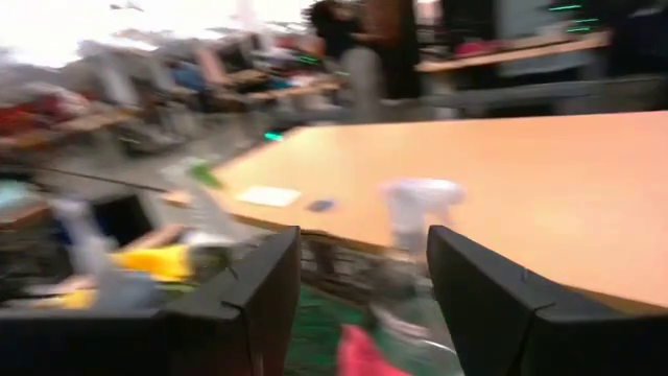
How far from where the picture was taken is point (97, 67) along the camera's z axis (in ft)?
15.20

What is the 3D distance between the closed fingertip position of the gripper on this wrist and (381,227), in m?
0.58

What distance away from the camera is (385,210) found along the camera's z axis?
0.74 m

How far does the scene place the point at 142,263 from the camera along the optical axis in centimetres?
70.3

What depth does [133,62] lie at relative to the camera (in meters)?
4.77

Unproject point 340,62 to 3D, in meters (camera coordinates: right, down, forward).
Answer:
(0.080, -1.231, 3.277)

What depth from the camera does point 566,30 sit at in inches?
86.29

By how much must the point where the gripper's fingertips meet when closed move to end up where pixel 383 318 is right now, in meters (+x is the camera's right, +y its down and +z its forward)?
(0.040, 0.108, 0.227)

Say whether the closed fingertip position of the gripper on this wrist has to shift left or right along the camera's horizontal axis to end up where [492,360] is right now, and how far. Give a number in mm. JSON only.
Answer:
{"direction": "right", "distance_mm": 24}

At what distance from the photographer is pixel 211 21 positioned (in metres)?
4.73

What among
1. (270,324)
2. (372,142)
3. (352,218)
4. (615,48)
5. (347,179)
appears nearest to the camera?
(270,324)

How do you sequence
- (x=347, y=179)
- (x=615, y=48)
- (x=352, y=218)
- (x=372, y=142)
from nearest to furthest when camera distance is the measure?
1. (x=352, y=218)
2. (x=347, y=179)
3. (x=372, y=142)
4. (x=615, y=48)

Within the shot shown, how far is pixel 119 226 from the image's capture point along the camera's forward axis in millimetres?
2617

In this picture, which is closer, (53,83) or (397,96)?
(397,96)

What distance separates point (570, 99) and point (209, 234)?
2291 millimetres

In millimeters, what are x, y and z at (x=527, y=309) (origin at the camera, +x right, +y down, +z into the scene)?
(35, 22, 61)

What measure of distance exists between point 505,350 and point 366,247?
579mm

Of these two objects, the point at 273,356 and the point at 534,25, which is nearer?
the point at 273,356

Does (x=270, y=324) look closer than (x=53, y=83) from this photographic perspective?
Yes

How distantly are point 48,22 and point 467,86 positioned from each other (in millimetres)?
5136

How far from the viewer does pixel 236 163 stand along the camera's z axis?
136.0 centimetres

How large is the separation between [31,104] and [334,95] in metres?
4.07

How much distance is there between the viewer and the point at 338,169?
1033mm

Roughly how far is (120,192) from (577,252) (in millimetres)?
2962

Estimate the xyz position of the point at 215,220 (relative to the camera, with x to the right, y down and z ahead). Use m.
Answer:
(-0.189, 0.050, 0.549)

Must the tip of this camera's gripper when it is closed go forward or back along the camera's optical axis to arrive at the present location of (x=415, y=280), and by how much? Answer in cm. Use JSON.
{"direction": "forward", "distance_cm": 20.3}

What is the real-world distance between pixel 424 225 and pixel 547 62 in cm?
261.9
